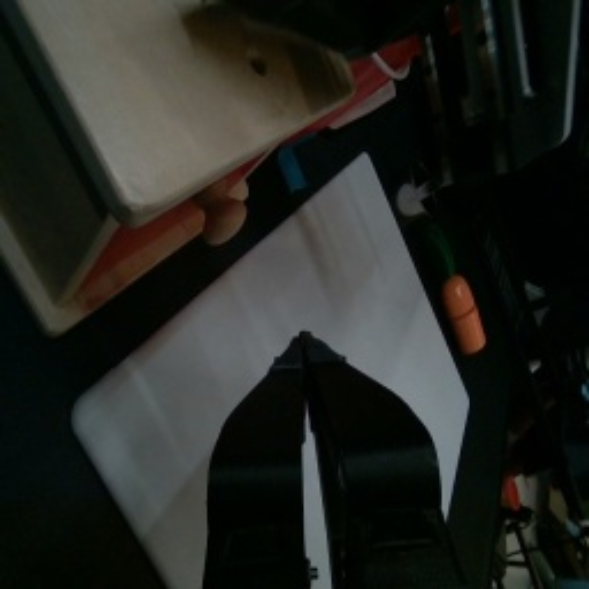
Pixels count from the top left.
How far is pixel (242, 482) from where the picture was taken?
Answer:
7.0 cm.
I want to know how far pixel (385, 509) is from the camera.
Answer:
7.1 cm.
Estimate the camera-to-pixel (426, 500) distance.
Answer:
7.2 cm.
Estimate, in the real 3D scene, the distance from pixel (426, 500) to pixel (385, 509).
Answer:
0.9 cm.
